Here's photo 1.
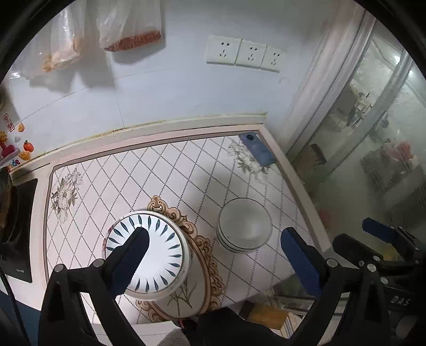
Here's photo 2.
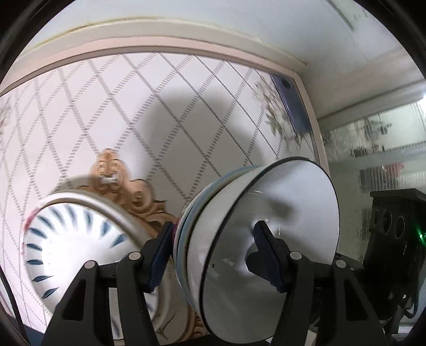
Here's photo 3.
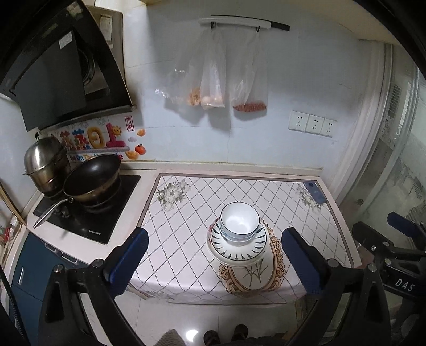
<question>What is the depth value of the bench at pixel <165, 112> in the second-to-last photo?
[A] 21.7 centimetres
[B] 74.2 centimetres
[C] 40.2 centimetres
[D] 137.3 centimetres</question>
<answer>A</answer>
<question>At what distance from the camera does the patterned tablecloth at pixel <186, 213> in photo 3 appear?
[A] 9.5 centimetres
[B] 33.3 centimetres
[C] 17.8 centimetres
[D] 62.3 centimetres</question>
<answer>D</answer>
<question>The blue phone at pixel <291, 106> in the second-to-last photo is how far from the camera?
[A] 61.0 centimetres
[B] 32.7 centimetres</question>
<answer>B</answer>
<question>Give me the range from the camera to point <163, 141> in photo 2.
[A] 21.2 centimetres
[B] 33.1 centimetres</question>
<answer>A</answer>
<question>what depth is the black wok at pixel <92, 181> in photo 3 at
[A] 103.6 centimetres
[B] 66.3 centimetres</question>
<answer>B</answer>
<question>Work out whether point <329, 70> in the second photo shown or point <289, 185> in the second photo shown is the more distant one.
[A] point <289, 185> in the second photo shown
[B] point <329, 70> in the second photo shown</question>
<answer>B</answer>
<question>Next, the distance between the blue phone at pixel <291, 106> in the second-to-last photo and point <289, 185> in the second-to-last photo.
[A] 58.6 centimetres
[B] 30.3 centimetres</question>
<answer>B</answer>
